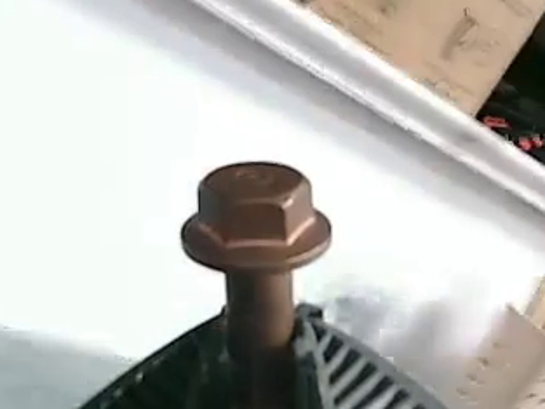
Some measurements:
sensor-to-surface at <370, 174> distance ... 22.4 inches.
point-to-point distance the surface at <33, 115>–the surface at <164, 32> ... 3.5 inches.
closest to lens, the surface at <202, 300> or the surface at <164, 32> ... The surface at <164, 32>.
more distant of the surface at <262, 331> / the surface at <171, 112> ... The surface at <171, 112>.
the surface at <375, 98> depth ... 20.5 inches.
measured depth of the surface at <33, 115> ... 17.5 inches.
